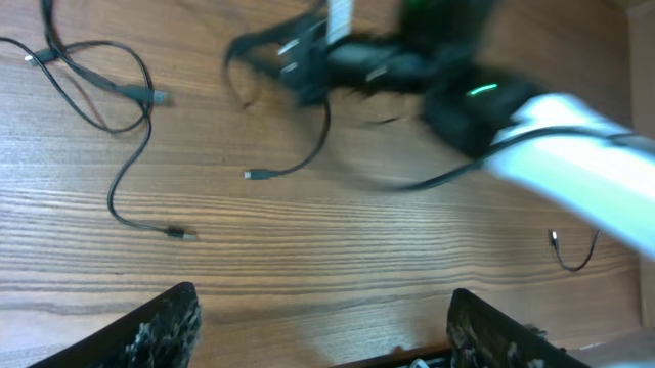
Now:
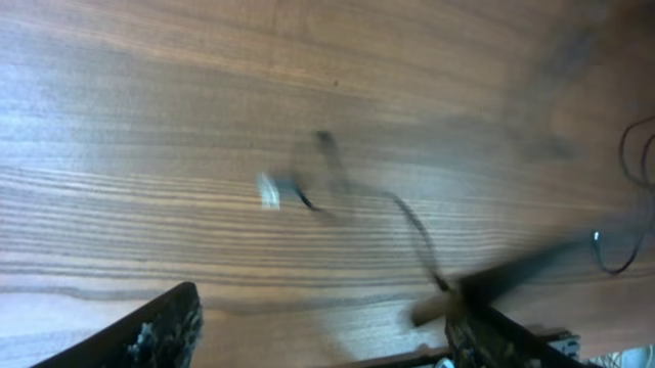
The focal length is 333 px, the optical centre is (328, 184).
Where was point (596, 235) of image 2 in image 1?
[554, 234]
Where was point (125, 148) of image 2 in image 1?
[102, 167]
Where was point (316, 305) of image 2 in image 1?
[291, 311]
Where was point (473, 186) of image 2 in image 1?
[435, 193]
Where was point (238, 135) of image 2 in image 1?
[211, 152]
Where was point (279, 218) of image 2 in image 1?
[252, 228]
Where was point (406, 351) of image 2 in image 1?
[382, 353]
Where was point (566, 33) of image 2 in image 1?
[510, 53]
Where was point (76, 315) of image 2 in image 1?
[52, 330]
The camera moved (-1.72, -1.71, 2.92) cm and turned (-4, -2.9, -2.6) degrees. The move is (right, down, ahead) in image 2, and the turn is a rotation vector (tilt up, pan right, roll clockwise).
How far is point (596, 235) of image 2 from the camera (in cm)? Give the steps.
Match in image 1: (554, 234)
Lens distortion: small
Without the rotation = (554, 234) rotated by (4, 2.9, 2.6) degrees = (575, 223)
Shift in x = 575 − 596 = -21 px
Pixels from centre = 575 − 328 = 247 px
Depth = (focal length × move right − pixels from centre × move ahead) / shift = (333 × (-1.72) − 247 × 2.92) / (-21) = (-572.76 − 721.24) / (-21) = -1294 / (-21) = 61.6 cm
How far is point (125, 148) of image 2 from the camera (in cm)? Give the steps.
Match in image 1: (102, 167)
Lens distortion: small
Without the rotation = (102, 167) rotated by (4, 2.9, 2.6) degrees = (126, 135)
Shift in y = 135 − 148 = -13 px
Pixels from centre = 135 − 184 = -49 px
Depth = (focal length × move down − pixels from centre × move ahead) / shift = (333 × (-1.71) − (-49) × 2.92) / (-13) = (-569.43 − (-143.08)) / (-13) = -426.35 / (-13) = 32.8 cm
